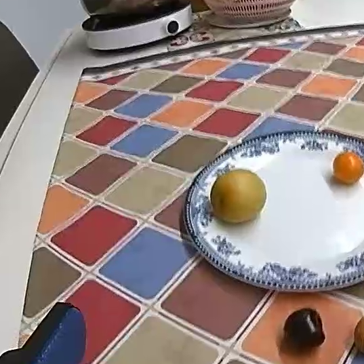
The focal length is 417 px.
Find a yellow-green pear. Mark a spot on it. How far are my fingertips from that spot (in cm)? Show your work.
Where the fingertips would meet: pixel (242, 301), depth ≈ 13.1 cm
Yellow-green pear: pixel (238, 195), depth ≈ 35.1 cm
Ahead = object depth − fingertip depth = 35.1 − 13.1 = 22.0 cm
Right of the fingertips ≈ -0.4 cm
Down from the fingertips ≈ -3.3 cm
Total distance = √(ahead² + right² + down²) = √(22.0² + (-0.4)² + (-3.3)²) = 22.2 cm
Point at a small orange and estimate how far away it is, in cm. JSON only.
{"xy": [348, 167], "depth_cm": 39.0}
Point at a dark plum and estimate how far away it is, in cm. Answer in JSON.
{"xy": [303, 327], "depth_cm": 26.2}
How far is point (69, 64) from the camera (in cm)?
80.6
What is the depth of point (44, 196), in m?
0.444
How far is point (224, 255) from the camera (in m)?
0.334
